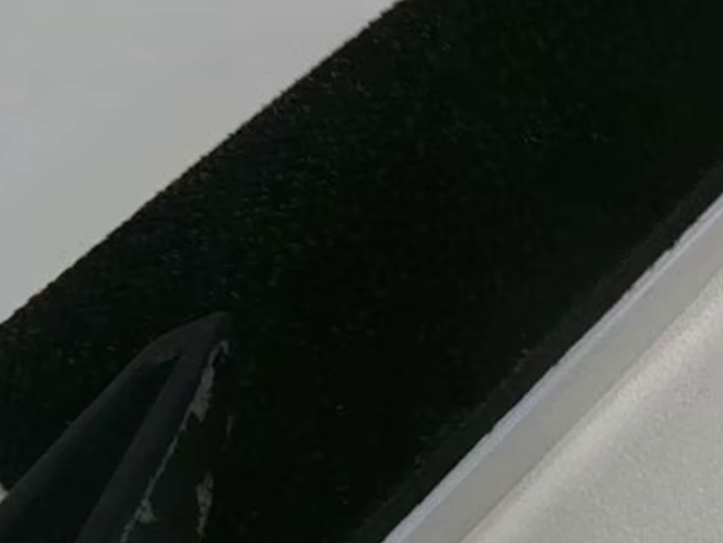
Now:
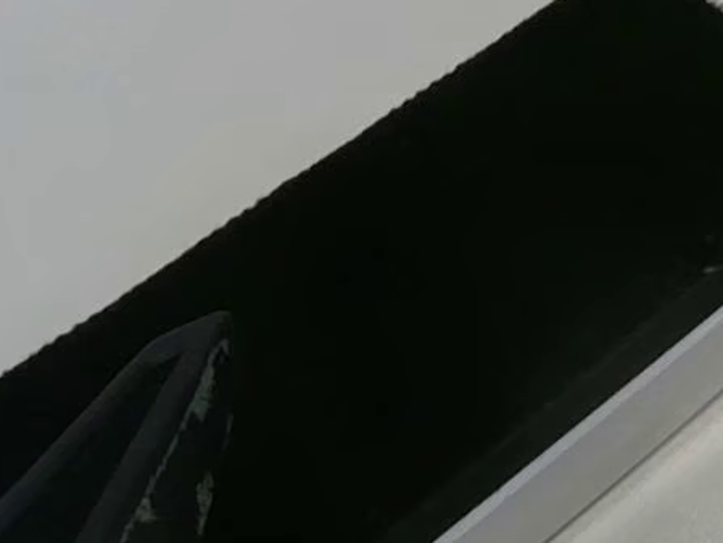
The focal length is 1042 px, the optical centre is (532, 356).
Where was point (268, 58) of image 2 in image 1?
out of view
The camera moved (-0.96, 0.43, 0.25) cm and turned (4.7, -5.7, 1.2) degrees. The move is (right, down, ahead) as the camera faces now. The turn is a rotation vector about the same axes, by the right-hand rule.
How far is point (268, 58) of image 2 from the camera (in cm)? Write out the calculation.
Same point in image 1: out of view, so can't triangulate
Estimated depth: about 20.2 cm
